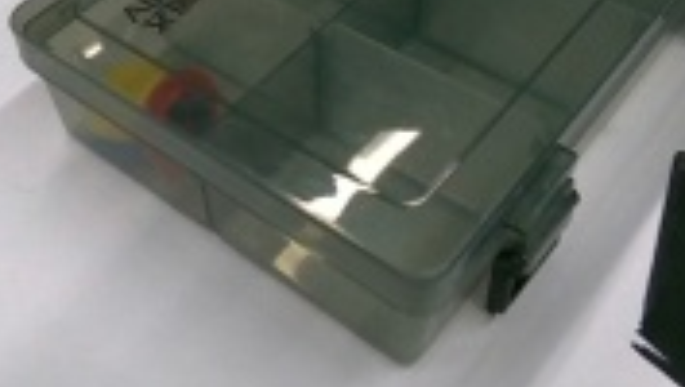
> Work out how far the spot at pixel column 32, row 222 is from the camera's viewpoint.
about 23.2 centimeters
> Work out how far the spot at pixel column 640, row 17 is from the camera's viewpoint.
about 21.4 centimeters
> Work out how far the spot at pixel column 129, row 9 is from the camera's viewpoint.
about 22.0 centimeters
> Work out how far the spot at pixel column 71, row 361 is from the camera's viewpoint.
about 20.6 centimeters
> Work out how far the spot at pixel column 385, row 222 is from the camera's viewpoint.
about 17.7 centimeters
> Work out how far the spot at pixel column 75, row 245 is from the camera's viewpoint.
about 22.7 centimeters
